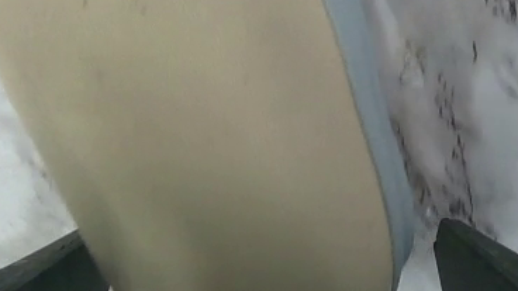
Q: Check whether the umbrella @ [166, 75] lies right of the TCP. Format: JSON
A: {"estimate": false}
